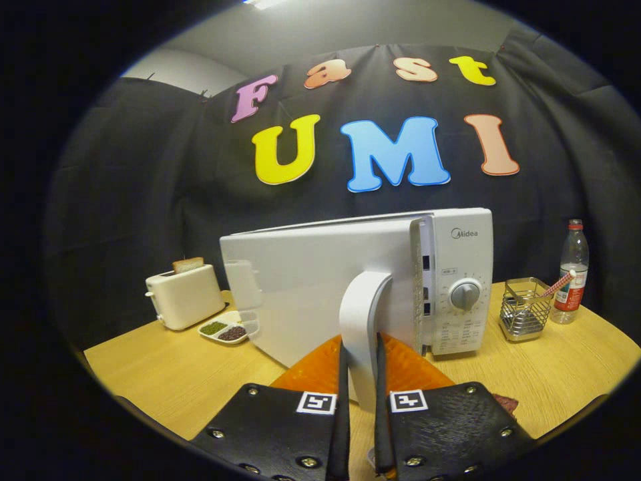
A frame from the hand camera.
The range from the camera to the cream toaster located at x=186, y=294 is 0.505 m.
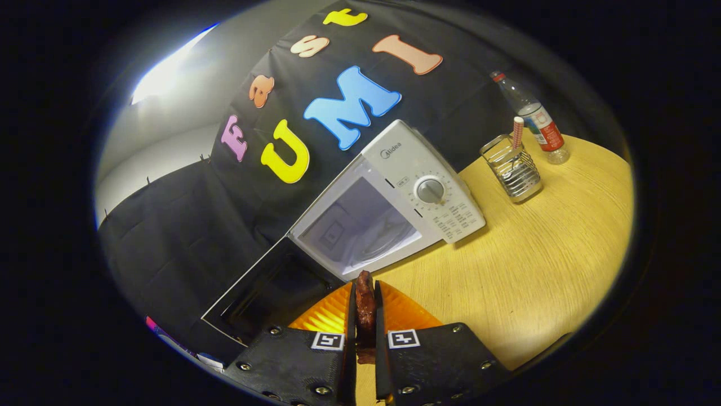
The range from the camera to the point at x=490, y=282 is 0.192 m.
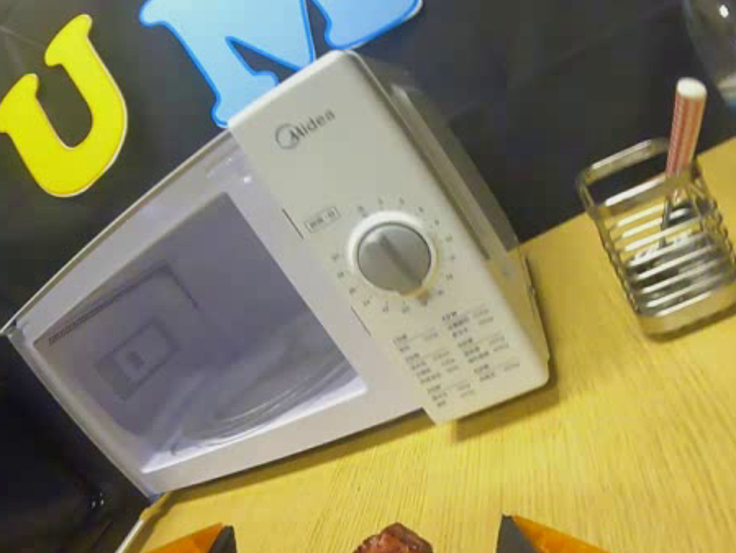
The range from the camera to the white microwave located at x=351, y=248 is 0.283 m.
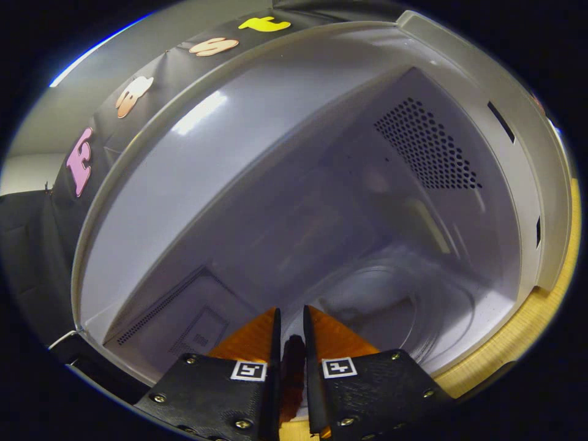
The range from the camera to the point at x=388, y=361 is 0.058 m.
